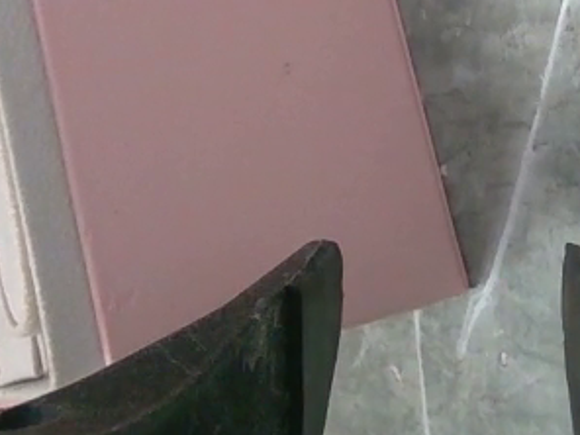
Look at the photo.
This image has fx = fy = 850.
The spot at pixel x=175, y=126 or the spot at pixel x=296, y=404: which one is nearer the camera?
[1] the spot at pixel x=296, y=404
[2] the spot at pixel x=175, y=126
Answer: [1]
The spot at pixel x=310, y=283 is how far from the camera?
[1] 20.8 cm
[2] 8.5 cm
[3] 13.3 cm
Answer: [3]
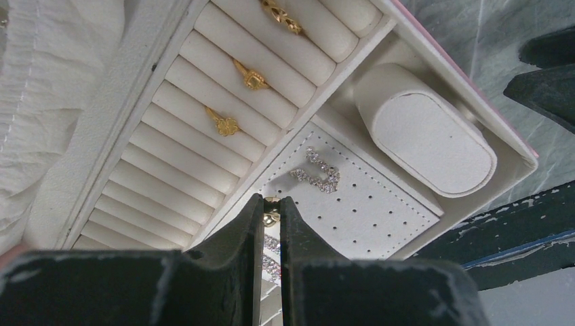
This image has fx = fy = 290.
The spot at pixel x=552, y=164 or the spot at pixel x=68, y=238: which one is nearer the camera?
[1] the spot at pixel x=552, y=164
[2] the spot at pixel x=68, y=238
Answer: [2]
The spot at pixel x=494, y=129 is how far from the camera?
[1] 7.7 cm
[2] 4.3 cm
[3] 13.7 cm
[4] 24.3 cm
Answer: [3]
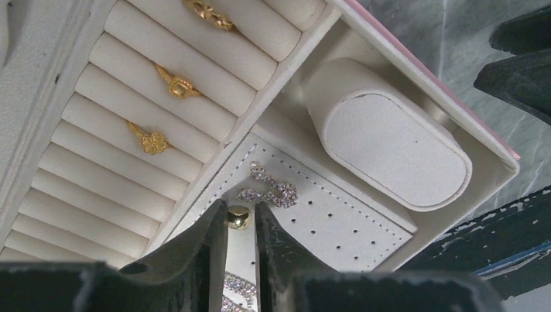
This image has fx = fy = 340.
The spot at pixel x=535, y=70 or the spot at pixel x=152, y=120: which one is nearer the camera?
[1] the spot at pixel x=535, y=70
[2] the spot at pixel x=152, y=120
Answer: [2]
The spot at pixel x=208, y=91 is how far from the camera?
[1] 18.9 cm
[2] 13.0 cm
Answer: [2]
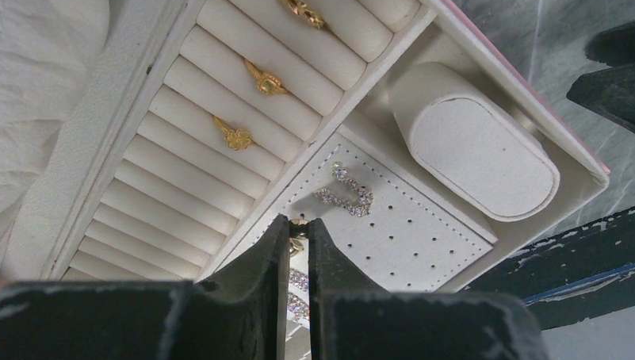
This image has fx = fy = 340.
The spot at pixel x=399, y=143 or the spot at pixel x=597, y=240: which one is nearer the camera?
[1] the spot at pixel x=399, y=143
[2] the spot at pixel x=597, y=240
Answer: [1]
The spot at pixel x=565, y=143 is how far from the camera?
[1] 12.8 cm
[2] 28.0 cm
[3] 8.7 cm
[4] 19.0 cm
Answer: [1]
